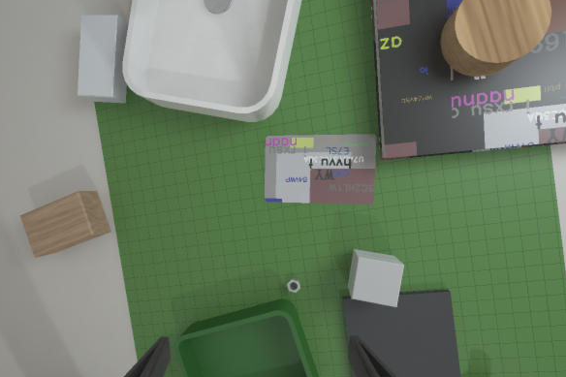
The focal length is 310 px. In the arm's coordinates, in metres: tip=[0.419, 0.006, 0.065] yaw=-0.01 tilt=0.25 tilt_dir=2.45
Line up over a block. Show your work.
Block: at (375, 277)
Spot straight below the gripper: (288, 270)
Offset right in the picture ≈ 0.064 m
Offset up in the picture ≈ 0.007 m, ignoring height (the point only appears below the landing spot because of the viewpoint)
Picture right, in the arm's axes = (cos(yaw), sin(yaw)) = (cos(-0.01), sin(-0.01)) = (1.000, -0.010)
Picture up, in the arm's axes = (-sin(yaw), cos(yaw)) = (0.010, 1.000)
Move = offset right × picture right + offset up × picture up = 0.064 × (1.000, -0.010) + 0.007 × (0.010, 1.000) = (0.064, 0.006) m
New position = tip + move = (0.419, 0.006) + (0.064, 0.006) = (0.483, 0.012) m
Distance to move = √(0.064² + 0.006²) = 0.064 m
Lined up before the move (within 0.02 m)? 0.064 ≥ 0.02, so no
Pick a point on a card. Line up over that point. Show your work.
Card: at (320, 169)
Spot straight below the gripper: (288, 270)
Offset right in the picture ≈ 0.026 m
Offset up in the picture ≈ 0.083 m
Picture right, in the arm's axes = (cos(yaw), sin(yaw)) = (cos(-0.01), sin(-0.01)) = (1.000, -0.010)
Picture up, in the arm's axes = (-sin(yaw), cos(yaw)) = (0.010, 1.000)
Move = offset right × picture right + offset up × picture up = 0.026 × (1.000, -0.010) + 0.083 × (0.010, 1.000) = (0.027, 0.083) m
New position = tip + move = (0.419, 0.006) + (0.027, 0.083) = (0.446, 0.089) m
Distance to move = √(0.027² + 0.083²) = 0.087 m
Lined up before the move (within 0.02 m)? 0.087 ≥ 0.02, so no
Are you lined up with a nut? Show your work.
Nut: at (294, 289)
Spot straight below the gripper: (288, 270)
Offset right in the picture ≈ 0.005 m
Offset up in the picture ≈ -0.014 m
Picture right, in the arm's axes = (cos(yaw), sin(yaw)) = (cos(-0.01), sin(-0.01)) = (1.000, -0.010)
Picture up, in the arm's axes = (-sin(yaw), cos(yaw)) = (0.010, 1.000)
Move = offset right × picture right + offset up × picture up = 0.005 × (1.000, -0.010) + (-0.014) × (0.010, 1.000) = (0.005, -0.014) m
New position = tip + move = (0.419, 0.006) + (0.005, -0.014) = (0.424, -0.008) m
Distance to move = √(0.005² + (-0.014)²) = 0.015 m
Lined up (within 0.02 m)? 0.015 < 0.02, so yes
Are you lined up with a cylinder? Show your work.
Cylinder: at (495, 25)
Spot straight below the gripper: (288, 270)
Offset right in the picture ≈ 0.126 m
Offset up in the picture ≈ 0.162 m
Picture right, in the arm's axes = (cos(yaw), sin(yaw)) = (cos(-0.01), sin(-0.01)) = (1.000, -0.010)
Picture up, in the arm's axes = (-sin(yaw), cos(yaw)) = (0.010, 1.000)
Move = offset right × picture right + offset up × picture up = 0.126 × (1.000, -0.010) + 0.162 × (0.010, 1.000) = (0.128, 0.161) m
New position = tip + move = (0.419, 0.006) + (0.128, 0.161) = (0.547, 0.167) m
Distance to move = √(0.128² + 0.161²) = 0.206 m
Lined up (within 0.02 m)? 0.206 ≥ 0.02, so no
